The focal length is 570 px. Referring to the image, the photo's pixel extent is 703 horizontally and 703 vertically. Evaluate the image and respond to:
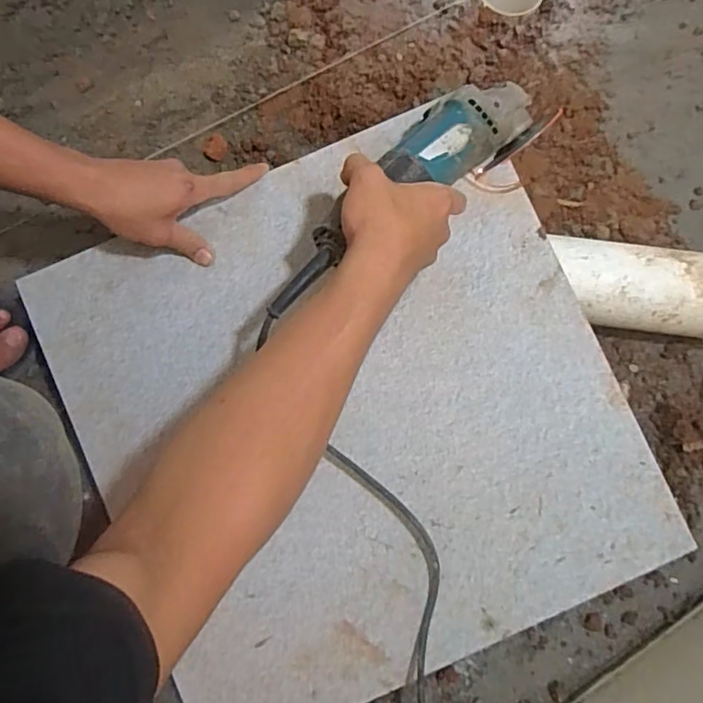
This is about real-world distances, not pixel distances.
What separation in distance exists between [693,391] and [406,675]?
43.4 cm

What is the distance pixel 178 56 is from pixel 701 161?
2.190 ft

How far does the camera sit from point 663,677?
55.8 cm

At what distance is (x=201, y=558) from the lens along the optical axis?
299 millimetres

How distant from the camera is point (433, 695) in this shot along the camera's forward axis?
58.4 centimetres

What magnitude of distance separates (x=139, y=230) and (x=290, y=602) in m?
0.368

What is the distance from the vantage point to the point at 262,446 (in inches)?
13.14

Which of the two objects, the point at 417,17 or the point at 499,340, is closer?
the point at 499,340

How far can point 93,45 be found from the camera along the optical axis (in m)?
0.690

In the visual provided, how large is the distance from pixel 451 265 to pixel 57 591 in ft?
1.458

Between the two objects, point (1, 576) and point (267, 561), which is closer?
point (1, 576)

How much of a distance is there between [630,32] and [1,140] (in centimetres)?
78.1

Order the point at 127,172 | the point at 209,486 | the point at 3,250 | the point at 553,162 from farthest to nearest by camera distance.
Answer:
the point at 553,162 > the point at 3,250 > the point at 127,172 > the point at 209,486

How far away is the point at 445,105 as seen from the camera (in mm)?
504

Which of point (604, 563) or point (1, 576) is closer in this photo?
point (1, 576)

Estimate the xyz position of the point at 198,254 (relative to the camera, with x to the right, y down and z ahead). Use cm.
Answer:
(-14.9, -9.5, 54.0)

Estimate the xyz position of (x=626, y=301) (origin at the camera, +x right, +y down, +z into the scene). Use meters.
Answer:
(0.273, -0.052, 0.595)

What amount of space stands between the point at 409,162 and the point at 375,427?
9.76 inches

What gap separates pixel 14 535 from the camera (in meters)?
0.204

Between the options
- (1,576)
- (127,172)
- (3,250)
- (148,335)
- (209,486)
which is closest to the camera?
(1,576)

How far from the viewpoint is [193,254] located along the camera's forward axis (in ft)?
1.767

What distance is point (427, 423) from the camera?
0.565 metres

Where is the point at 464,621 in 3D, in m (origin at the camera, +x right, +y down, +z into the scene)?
(0.103, 0.249, 0.564)
